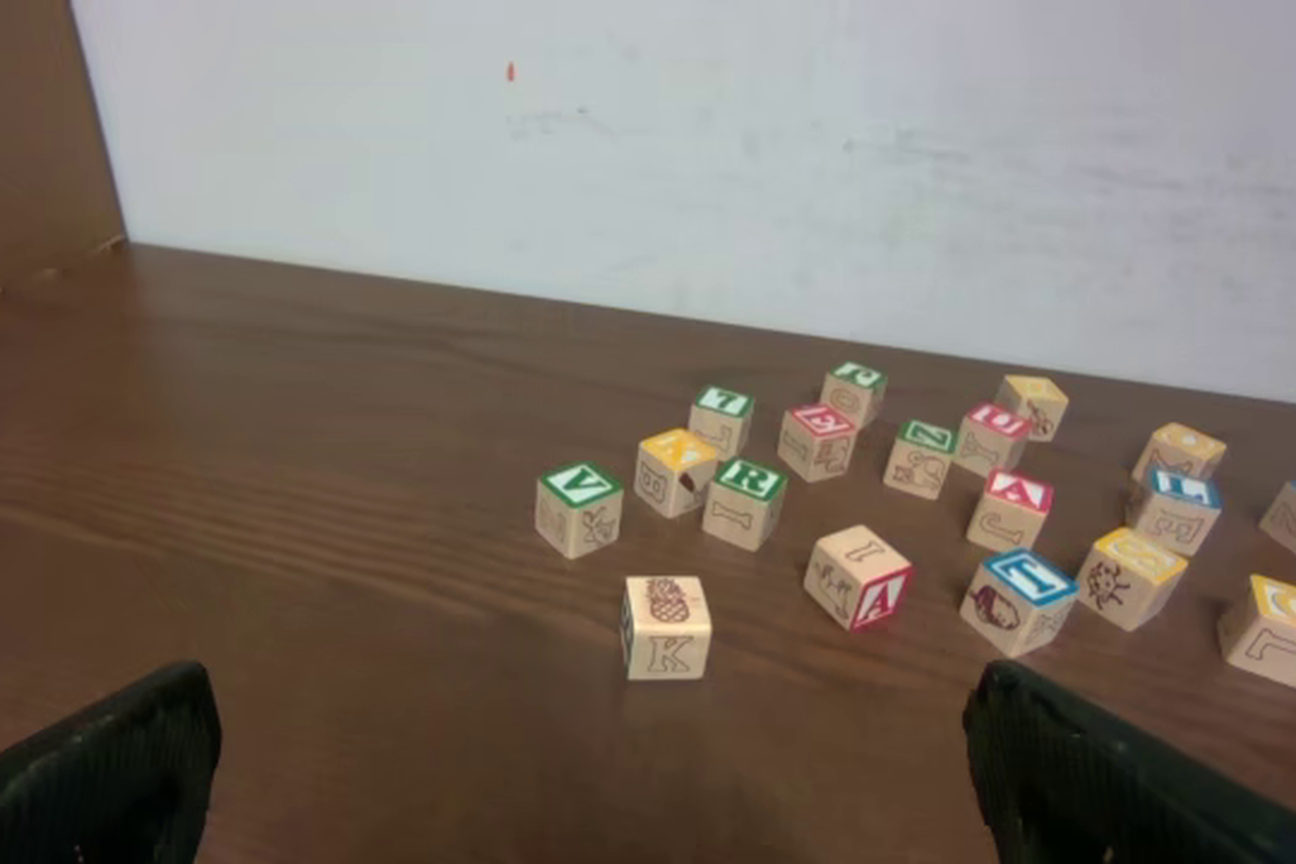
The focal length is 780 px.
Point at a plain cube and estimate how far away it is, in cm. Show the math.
Location: (663, 627)
Endpoints: (666, 577), (666, 680)
Size in the image = 680 - 577 = 103 px
Real size ≈ 4.0 cm
Distance from the camera = focal length * real size / size in the image = 780 * 4.0 / 103 = 30.3 cm
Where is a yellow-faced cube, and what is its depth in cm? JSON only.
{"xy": [1282, 625], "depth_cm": 31.9}
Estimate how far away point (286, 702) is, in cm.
29.0
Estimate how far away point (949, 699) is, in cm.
31.0
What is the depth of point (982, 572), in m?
0.34
